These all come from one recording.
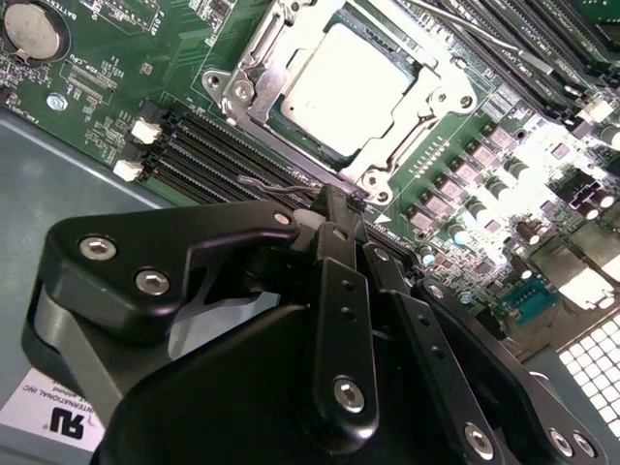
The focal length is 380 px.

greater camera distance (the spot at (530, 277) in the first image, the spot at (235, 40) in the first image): the spot at (530, 277) in the first image
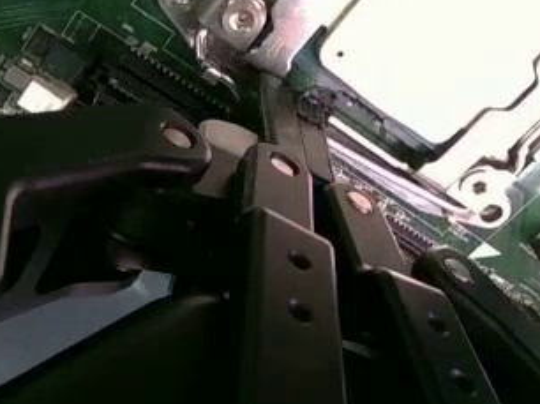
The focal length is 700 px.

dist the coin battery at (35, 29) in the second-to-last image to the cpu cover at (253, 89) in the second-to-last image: 9 centimeters
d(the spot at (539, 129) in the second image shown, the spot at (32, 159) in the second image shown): 12 centimeters
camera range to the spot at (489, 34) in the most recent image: 14 centimeters
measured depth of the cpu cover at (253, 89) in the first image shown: 16 centimeters
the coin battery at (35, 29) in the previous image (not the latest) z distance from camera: 15 centimeters
